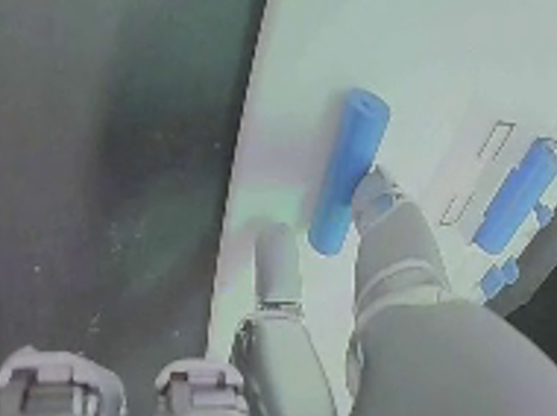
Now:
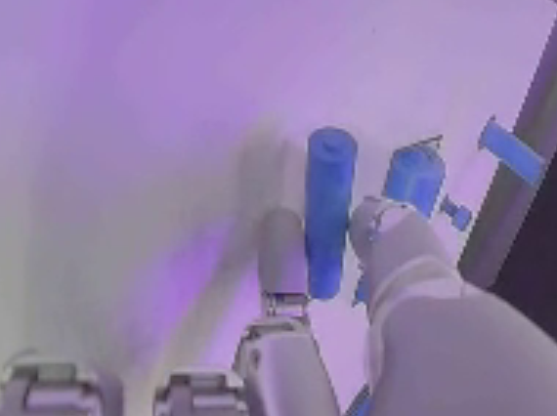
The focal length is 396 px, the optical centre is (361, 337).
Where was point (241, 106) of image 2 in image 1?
[473, 61]
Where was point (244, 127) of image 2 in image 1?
[469, 75]
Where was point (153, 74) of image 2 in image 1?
[451, 15]
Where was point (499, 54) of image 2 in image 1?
out of view
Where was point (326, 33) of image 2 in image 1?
[524, 38]
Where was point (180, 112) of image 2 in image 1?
[450, 46]
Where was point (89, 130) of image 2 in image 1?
[414, 26]
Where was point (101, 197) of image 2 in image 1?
[397, 71]
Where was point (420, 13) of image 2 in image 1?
out of view
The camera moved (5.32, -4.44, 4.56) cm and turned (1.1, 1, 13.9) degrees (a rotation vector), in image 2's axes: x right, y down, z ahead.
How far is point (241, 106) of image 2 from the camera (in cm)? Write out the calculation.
Same point in image 1: (473, 61)
Lens distortion: too large to triangulate
Depth ≈ 9.9 cm
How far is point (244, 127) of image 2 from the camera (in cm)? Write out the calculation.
Same point in image 1: (469, 75)
Lens distortion: too large to triangulate
Depth ≈ 10.4 cm
